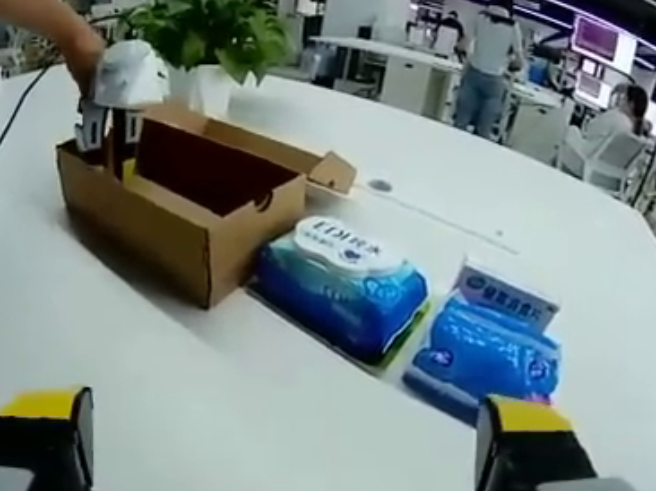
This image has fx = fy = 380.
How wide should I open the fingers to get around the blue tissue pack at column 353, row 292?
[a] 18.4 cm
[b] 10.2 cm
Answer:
b
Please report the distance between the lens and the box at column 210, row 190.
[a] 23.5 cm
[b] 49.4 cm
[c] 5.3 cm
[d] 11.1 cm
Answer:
b
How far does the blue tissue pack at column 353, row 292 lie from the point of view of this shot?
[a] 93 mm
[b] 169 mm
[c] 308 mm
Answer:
c
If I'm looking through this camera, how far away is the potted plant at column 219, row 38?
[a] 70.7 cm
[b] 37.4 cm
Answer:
a
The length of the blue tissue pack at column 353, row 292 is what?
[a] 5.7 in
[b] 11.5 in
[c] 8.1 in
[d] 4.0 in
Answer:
a
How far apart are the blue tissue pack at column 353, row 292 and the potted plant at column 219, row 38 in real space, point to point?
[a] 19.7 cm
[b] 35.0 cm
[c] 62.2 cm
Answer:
c
